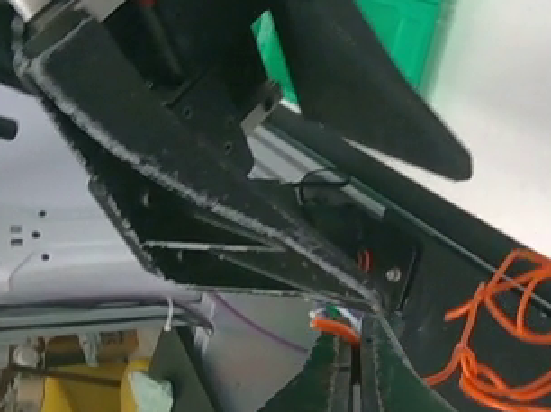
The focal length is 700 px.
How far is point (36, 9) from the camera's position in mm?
203

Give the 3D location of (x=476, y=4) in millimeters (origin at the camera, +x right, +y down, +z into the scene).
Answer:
(168, -168, 578)

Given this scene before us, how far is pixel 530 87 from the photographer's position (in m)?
0.53

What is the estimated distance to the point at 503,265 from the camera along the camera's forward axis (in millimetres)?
542

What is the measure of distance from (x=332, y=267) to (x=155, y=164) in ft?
0.20

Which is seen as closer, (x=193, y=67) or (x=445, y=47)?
(x=193, y=67)

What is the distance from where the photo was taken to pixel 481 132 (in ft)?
1.86

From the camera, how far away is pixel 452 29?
600 mm

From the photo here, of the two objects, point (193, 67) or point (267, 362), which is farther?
point (267, 362)

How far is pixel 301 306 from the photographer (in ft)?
2.60

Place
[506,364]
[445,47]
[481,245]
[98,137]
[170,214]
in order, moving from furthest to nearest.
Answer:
[445,47], [481,245], [506,364], [170,214], [98,137]

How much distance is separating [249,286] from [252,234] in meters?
0.03

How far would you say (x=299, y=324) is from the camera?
0.80m

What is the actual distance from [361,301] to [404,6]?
0.42 m

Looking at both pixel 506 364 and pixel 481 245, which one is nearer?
pixel 506 364

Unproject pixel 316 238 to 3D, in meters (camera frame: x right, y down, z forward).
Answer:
(0.013, 0.010, 0.213)

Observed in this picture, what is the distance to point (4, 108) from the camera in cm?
81.7

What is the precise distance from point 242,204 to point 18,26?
0.335 feet

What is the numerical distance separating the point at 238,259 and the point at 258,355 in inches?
26.04

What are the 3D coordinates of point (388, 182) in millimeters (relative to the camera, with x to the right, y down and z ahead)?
(109, -22, 674)

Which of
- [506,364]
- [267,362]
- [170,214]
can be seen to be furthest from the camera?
[267,362]

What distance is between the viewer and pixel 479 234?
22.32 inches

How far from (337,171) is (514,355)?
0.29 m
